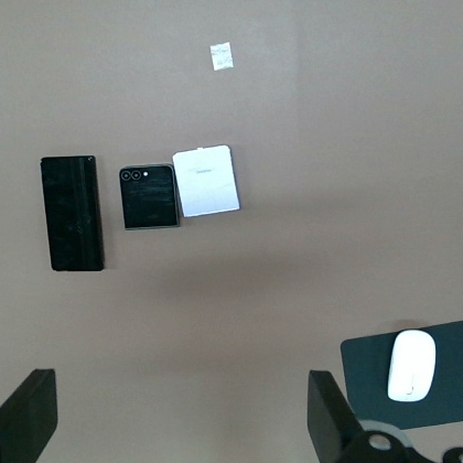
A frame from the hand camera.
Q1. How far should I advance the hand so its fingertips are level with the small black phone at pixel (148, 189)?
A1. Approx. 40.0 cm

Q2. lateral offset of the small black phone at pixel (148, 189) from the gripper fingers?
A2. Left by 7.0 cm

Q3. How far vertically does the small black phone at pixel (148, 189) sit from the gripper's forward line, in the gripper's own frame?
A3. Up by 6.6 cm

